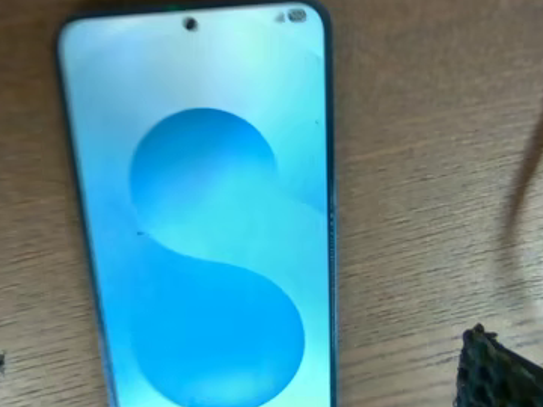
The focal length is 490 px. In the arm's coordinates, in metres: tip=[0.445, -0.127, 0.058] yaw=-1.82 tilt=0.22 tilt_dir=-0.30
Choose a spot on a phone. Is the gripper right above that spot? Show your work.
Phone: at (198, 216)
Going straight down, the gripper lands at: (230, 254)
Gap right in the picture ≈ -0.009 m
Gap up in the picture ≈ 0.012 m
Picture right, in the arm's axes = (cos(yaw), sin(yaw)) = (cos(-1.82), sin(-1.82)) = (-0.247, -0.969)
Picture up, in the arm's axes = (-sin(yaw), cos(yaw)) = (0.969, -0.247)
Move = gap right × picture right + gap up × picture up = -0.009 × (-0.247, -0.969) + 0.012 × (0.969, -0.247) = (0.014, 0.006) m
New position = tip + move = (0.445, -0.127) + (0.014, 0.006) = (0.459, -0.121) m
Distance to move = √(0.014² + 0.006²) = 0.015 m
Lined up (within 0.02 m)? 0.015 < 0.02, so yes
